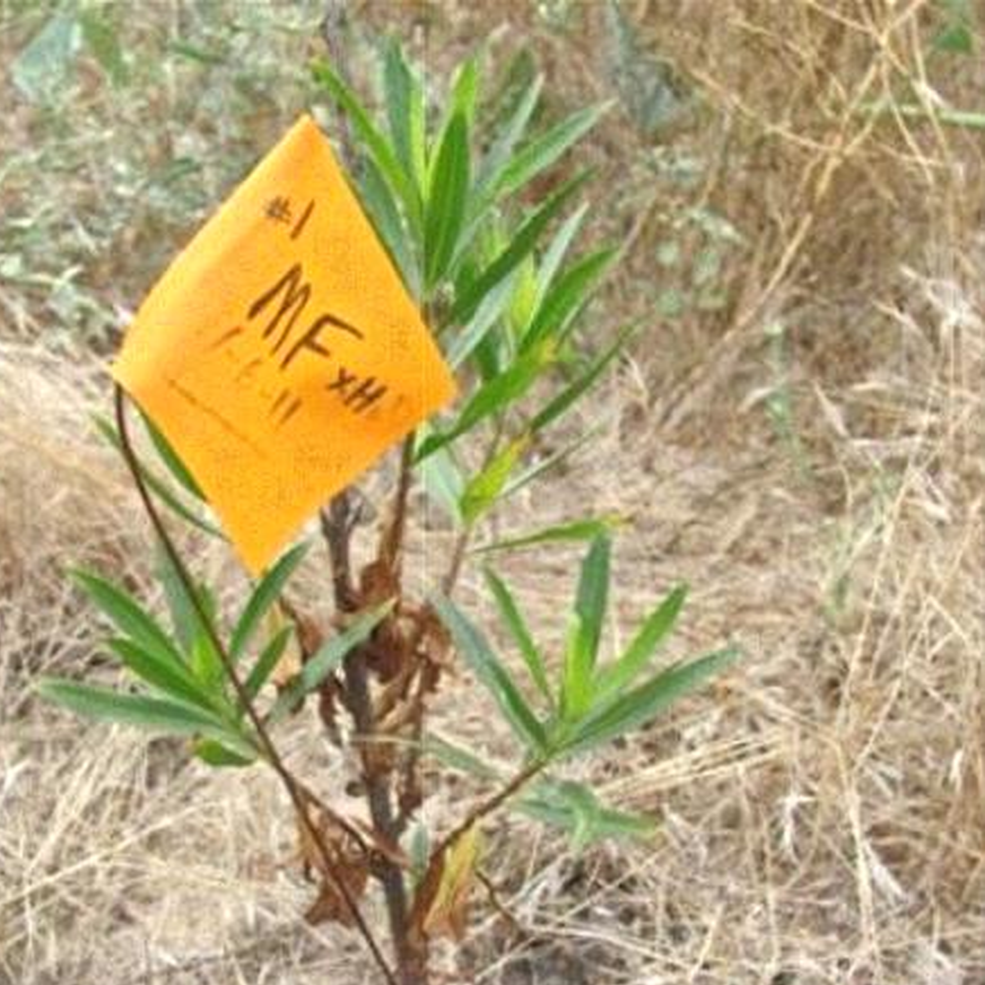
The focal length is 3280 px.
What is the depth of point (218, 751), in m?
1.258
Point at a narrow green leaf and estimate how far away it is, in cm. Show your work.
Location: (132, 708)
Endpoints: (39, 687), (227, 730)
Size in the image = √((227 − 39)² + (730 − 687)²) = 193 px
True size ≈ 7.4 cm
Depth = focal length × true size / size in the image = 3280 × 7.4 / 193 = 125.8 cm
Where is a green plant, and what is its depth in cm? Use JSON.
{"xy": [378, 606], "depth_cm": 126.8}
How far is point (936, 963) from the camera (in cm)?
153.9
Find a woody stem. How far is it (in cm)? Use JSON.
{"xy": [380, 782], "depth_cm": 133.0}
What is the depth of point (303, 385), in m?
1.159
